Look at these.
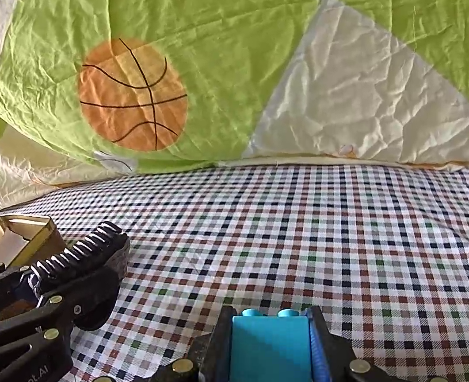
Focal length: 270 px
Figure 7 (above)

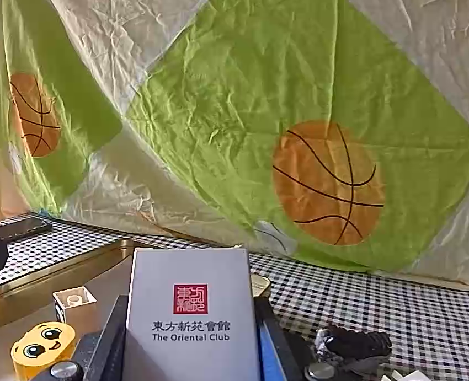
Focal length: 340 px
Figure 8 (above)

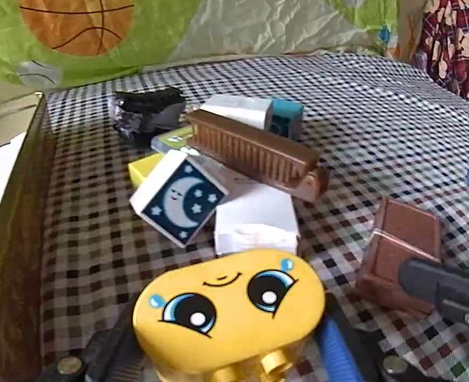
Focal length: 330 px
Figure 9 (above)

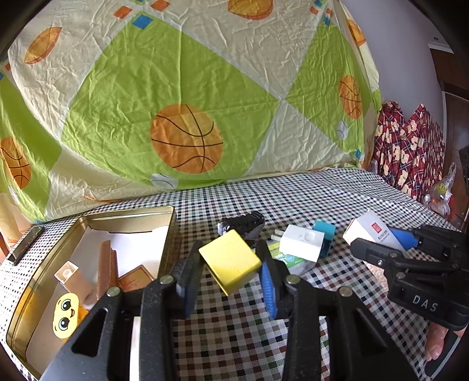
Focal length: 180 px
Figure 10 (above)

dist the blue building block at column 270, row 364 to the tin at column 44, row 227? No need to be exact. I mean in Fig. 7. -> Best guess: 25 cm.
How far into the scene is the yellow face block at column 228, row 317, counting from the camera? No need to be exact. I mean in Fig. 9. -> Depth: 9 cm.
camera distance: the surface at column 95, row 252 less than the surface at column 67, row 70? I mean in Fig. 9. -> yep
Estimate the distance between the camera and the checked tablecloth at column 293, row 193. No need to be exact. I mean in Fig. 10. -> Approximately 39 cm.
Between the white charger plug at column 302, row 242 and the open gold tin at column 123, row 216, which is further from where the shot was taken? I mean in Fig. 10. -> The open gold tin is farther.
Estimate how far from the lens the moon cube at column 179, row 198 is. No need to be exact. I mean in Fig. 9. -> Depth: 16 cm.
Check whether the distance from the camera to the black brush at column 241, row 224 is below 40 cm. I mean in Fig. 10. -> yep
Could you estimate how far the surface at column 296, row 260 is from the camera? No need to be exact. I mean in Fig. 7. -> It's 20 cm away.
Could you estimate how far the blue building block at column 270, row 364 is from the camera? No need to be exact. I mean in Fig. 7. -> Estimated at 8 cm.
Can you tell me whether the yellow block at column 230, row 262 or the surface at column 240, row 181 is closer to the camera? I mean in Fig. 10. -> Looks like the yellow block at column 230, row 262.
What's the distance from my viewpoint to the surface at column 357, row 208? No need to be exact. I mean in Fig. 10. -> About 31 cm from the camera.
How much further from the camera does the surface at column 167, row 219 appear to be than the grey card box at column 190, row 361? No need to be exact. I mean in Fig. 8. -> The surface at column 167, row 219 sits 45 cm further back.
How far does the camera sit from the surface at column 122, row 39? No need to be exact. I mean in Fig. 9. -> Close to 41 cm.
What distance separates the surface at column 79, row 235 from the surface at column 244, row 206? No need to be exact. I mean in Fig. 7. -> I'd say 21 cm.
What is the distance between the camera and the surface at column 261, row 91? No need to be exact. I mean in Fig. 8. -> Roughly 43 cm.
